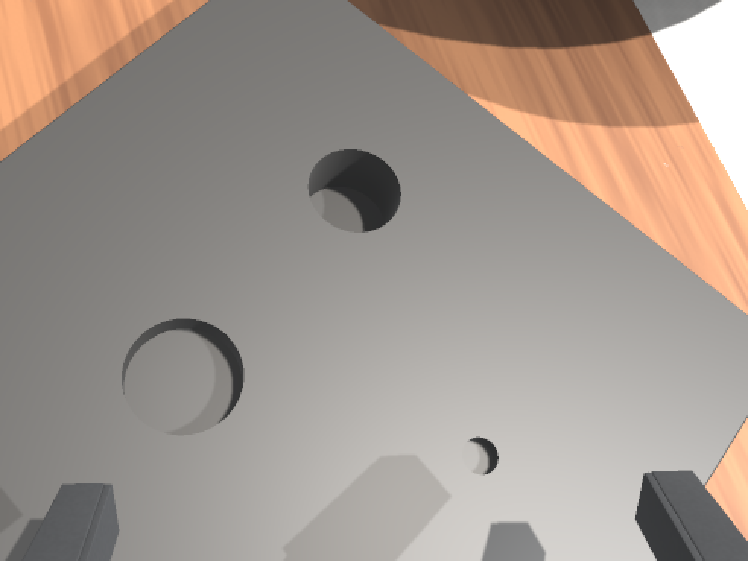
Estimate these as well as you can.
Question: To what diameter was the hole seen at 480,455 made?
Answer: 0.008 meters

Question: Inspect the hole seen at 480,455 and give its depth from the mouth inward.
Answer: 0.004 meters

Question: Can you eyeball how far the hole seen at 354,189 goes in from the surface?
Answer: 0.019 meters

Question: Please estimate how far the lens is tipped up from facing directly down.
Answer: 25 degrees

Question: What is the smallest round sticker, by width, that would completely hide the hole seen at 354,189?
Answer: 0.022 meters

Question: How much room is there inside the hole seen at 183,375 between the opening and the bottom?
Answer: 0.007 meters

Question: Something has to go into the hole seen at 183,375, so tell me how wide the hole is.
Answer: 0.025 meters

